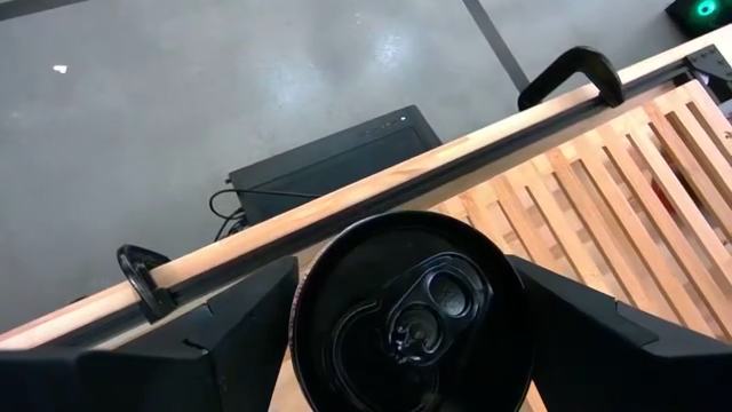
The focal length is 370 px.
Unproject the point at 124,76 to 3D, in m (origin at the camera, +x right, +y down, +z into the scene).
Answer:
(-0.860, -0.468, 1.292)

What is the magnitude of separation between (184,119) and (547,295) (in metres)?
1.427

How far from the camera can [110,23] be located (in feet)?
4.372

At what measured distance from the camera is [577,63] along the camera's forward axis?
500mm

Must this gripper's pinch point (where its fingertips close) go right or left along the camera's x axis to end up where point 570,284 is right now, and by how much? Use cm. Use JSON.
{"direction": "right", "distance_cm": 3.5}

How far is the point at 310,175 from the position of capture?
778mm

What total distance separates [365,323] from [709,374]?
0.064m

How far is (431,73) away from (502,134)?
114.0 centimetres

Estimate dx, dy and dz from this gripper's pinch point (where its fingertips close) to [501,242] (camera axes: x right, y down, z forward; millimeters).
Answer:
(82, 4, 146)

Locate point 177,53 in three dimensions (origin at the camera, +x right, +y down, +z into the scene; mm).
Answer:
(-697, -570, 1345)

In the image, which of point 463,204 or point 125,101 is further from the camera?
point 125,101

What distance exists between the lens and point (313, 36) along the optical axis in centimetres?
145.4

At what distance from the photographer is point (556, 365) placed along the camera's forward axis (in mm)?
79

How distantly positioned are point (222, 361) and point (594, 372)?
0.219 feet

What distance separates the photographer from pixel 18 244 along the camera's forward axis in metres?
1.114

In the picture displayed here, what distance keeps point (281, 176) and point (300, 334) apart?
0.703 m

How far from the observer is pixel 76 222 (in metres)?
1.153

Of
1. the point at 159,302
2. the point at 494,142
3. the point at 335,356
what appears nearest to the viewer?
the point at 335,356

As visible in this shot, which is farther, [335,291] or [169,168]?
[169,168]

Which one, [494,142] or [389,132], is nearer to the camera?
[494,142]

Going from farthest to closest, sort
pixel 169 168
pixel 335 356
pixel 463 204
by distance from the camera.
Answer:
1. pixel 169 168
2. pixel 463 204
3. pixel 335 356

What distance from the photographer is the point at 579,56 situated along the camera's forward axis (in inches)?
19.36

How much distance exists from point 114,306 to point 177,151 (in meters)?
1.042

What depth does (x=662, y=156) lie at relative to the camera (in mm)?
303

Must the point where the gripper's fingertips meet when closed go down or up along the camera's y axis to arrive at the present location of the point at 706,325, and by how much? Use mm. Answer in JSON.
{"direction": "down", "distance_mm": 65}

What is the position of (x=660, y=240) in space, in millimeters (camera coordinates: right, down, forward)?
(222, 24, 278)

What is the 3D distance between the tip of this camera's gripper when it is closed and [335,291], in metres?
0.023
